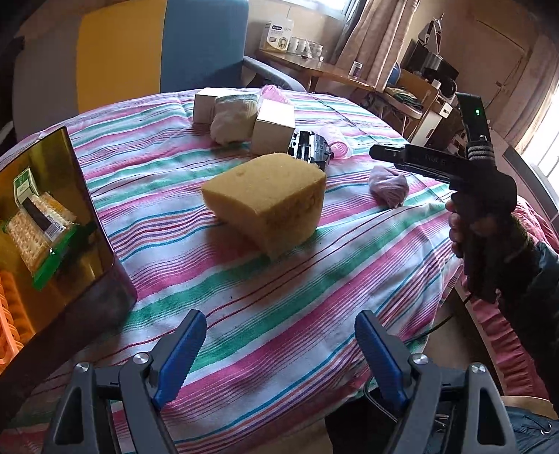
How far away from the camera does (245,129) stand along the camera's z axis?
0.875 ft

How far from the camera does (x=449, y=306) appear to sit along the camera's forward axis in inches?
32.00

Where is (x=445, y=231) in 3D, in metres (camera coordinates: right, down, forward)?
(0.257, 0.000, 0.285)

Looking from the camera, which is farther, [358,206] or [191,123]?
[191,123]

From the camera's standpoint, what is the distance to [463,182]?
15.5 centimetres

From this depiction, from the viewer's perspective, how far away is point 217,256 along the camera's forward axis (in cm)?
17.4

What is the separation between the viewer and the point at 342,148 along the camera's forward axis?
1.036ft

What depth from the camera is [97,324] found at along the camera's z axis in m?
0.101

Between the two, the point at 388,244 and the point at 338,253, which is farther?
the point at 388,244

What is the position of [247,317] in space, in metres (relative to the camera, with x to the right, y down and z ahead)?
(-0.023, 0.063, 0.148)

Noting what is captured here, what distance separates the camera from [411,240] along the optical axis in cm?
24.9

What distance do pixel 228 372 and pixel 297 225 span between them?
119mm

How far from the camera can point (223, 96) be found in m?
0.271

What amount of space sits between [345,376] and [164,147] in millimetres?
324

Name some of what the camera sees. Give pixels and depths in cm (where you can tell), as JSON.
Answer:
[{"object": "gold-lined box", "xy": [82, 198]}, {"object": "pale sock", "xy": [234, 115], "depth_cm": 26.1}, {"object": "yellow sponge", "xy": [271, 202], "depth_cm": 14.9}]

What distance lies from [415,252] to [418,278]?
0.117 feet

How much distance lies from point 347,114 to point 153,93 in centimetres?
76.4

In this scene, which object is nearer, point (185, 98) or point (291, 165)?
point (291, 165)
